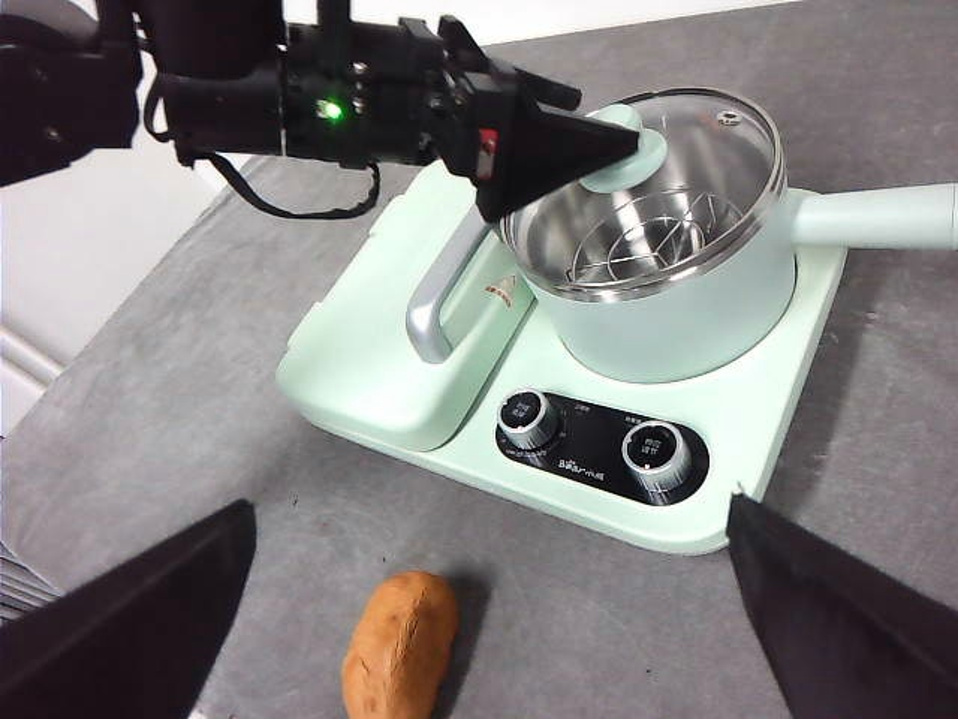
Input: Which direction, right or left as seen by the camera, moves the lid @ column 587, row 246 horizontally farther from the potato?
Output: Right.
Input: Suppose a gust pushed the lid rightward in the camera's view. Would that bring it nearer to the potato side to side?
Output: No.
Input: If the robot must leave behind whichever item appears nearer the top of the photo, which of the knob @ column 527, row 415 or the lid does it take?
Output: The knob.
